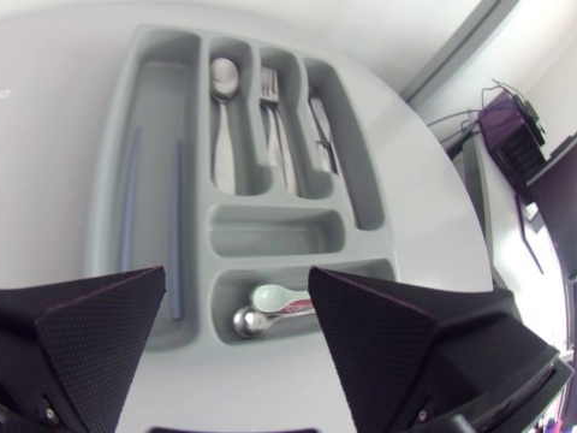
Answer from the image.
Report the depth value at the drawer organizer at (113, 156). 18.9 centimeters
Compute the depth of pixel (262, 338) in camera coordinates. 20.1 centimeters
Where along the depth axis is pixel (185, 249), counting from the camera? 21.1 centimeters
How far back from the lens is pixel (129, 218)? 20.5 centimeters
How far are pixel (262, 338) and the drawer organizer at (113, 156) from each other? 19.3 centimeters
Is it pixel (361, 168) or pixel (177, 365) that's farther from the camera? Pixel (361, 168)
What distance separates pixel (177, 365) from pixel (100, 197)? 14.3 centimeters
